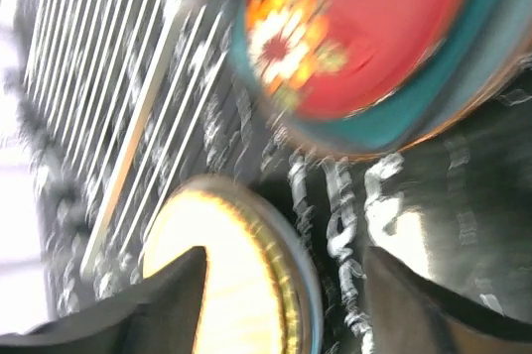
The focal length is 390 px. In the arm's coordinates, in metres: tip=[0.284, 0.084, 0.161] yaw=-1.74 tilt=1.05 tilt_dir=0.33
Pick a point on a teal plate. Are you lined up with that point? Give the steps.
Teal plate: pixel (518, 24)
Where the gripper would land, going straight down: (427, 228)
Error right in the image ~ 0.066 m
Error up in the image ~ 0.095 m
Image right, in the arm's axes = (cos(yaw), sin(yaw)) = (cos(-1.74), sin(-1.74)) = (-0.168, -0.986)
Image up, in the arm's axes = (-sin(yaw), cos(yaw)) = (0.986, -0.168)
Move = error right * image right + error up * image up = 0.066 * (-0.168, -0.986) + 0.095 * (0.986, -0.168) = (0.083, -0.081) m
New position = tip + move = (0.284, 0.084) + (0.083, -0.081) = (0.367, 0.003) m
Distance to move = sqrt(0.083**2 + (-0.081)**2) = 0.116 m
Lined up (within 0.02 m)? 0.116 >= 0.02, so no
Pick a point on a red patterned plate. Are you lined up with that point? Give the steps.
Red patterned plate: pixel (339, 29)
Where the gripper would land, going straight down: (427, 228)
Error right in the image ~ -0.030 m
Error up in the image ~ 0.124 m
Image right, in the arm's axes = (cos(yaw), sin(yaw)) = (cos(-1.74), sin(-1.74)) = (-0.168, -0.986)
Image up, in the arm's axes = (-sin(yaw), cos(yaw)) = (0.986, -0.168)
Move = error right * image right + error up * image up = -0.030 * (-0.168, -0.986) + 0.124 * (0.986, -0.168) = (0.127, 0.009) m
New position = tip + move = (0.284, 0.084) + (0.127, 0.009) = (0.411, 0.093) m
Distance to move = sqrt(0.127**2 + 0.009**2) = 0.127 m
Lined up (within 0.02 m)? 0.127 >= 0.02, so no
